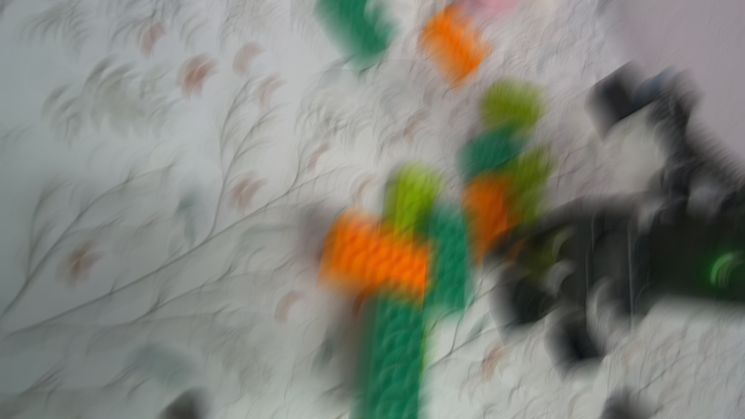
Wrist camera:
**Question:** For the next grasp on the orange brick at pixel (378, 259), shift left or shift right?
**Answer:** Left.

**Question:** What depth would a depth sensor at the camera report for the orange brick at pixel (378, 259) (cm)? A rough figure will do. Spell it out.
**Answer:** Twenty-four centimetres.

